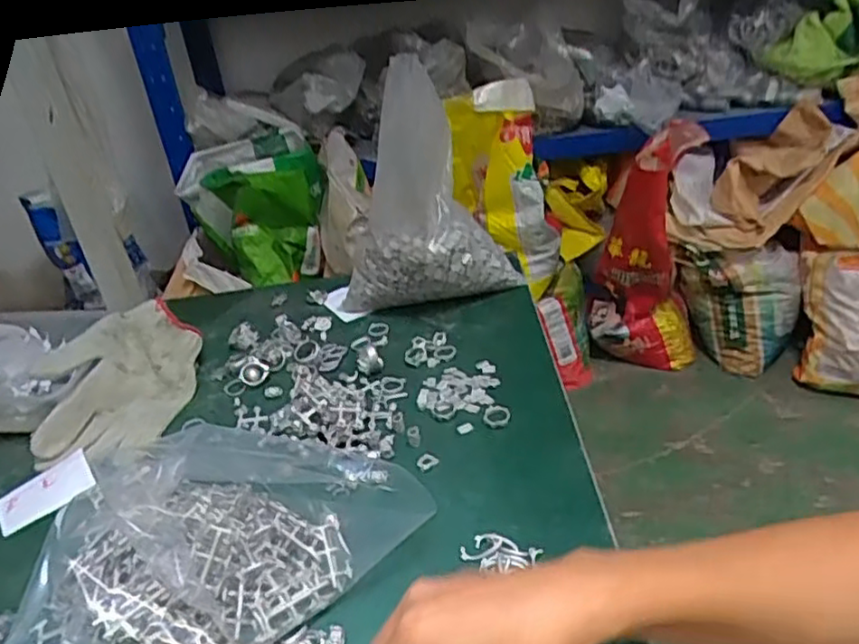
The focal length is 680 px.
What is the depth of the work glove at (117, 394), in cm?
63.5
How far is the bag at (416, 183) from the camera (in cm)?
70.2
